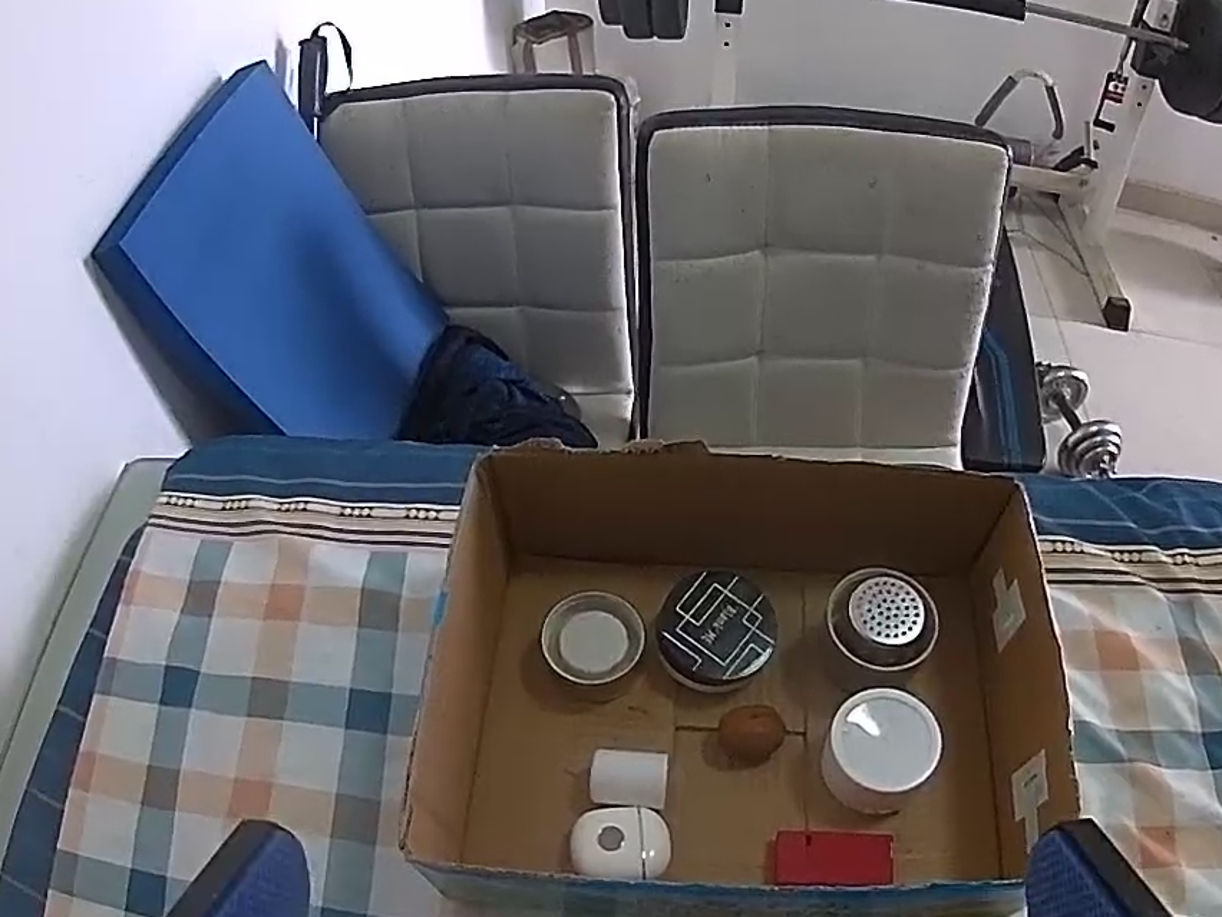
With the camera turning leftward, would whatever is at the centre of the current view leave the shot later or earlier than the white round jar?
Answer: later
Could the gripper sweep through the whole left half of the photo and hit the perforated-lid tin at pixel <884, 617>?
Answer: no
